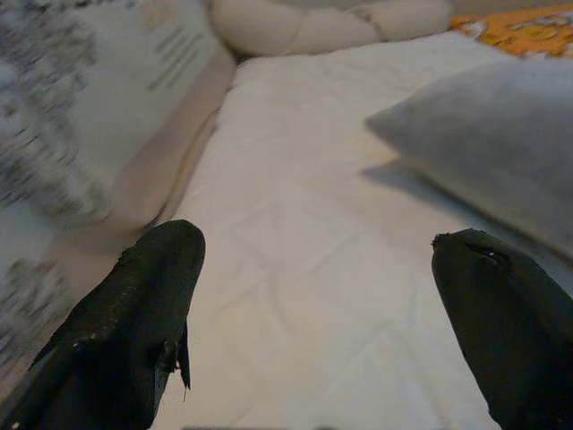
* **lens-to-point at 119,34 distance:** 52.7 cm
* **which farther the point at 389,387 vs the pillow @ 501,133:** the pillow @ 501,133
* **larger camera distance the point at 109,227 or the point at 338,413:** the point at 109,227
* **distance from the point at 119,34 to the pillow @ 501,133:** 51.8 cm
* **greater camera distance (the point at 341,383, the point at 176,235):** the point at 341,383
